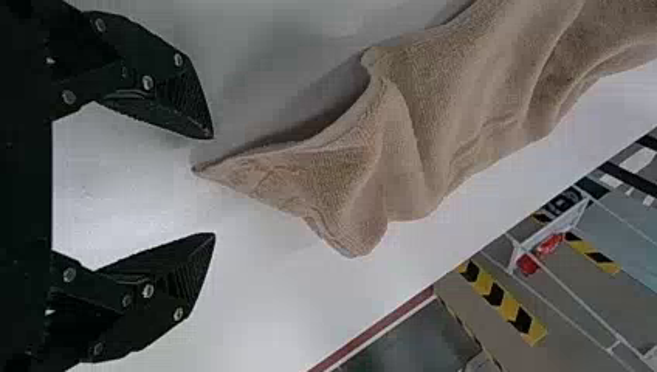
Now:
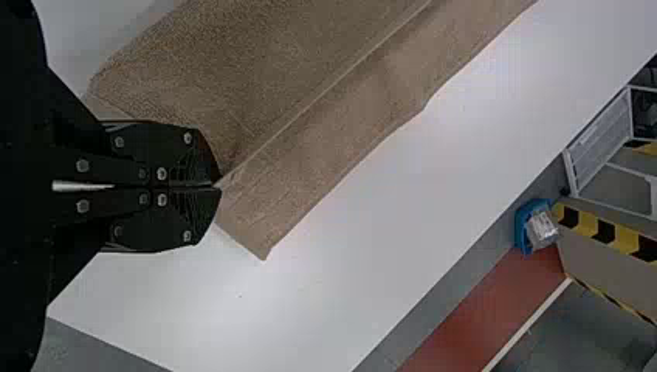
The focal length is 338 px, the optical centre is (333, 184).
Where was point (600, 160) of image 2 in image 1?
hidden
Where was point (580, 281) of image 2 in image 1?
[442, 300]
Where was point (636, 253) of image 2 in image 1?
[486, 296]
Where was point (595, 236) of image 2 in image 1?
[463, 273]
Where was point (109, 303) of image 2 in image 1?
out of view
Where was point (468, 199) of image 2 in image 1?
[320, 333]
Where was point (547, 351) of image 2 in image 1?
[400, 347]
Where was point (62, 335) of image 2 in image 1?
out of view
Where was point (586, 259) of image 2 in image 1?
[452, 287]
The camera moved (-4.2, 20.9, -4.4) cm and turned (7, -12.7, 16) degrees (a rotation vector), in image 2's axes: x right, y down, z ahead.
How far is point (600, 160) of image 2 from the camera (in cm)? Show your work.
In image 1: hidden, so can't triangulate
Estimated depth ~ 201.5 cm
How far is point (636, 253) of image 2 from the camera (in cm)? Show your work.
In image 1: (486, 296)
Lens distortion: small
Corrected for the turn = (486, 296) rotated by (-7, 12.7, -16) degrees = (636, 296)
Shift in y = 296 - 253 = 43 px
Pixels from centre = 296 - 184 = 112 px
Depth = (focal length * move down - pixels from centre * move ahead) / shift = (338 * 20.9 - 112 * (-4.4)) / 43 = (7064.2 - (-492.8)) / 43 = 7557 / 43 = 175.7 cm
